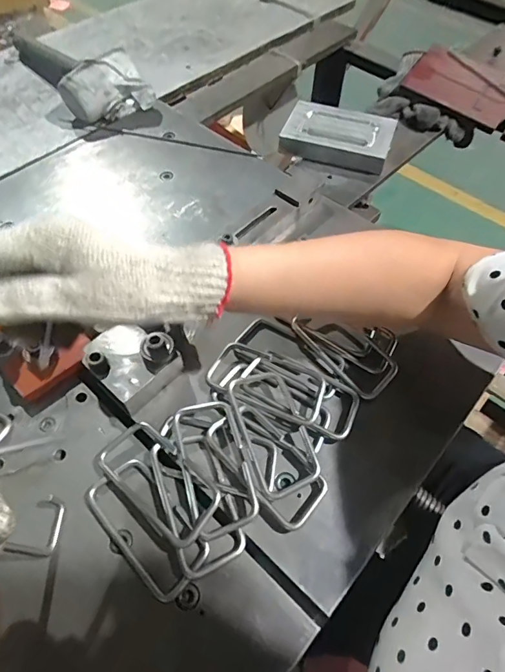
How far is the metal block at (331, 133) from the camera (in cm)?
58.2
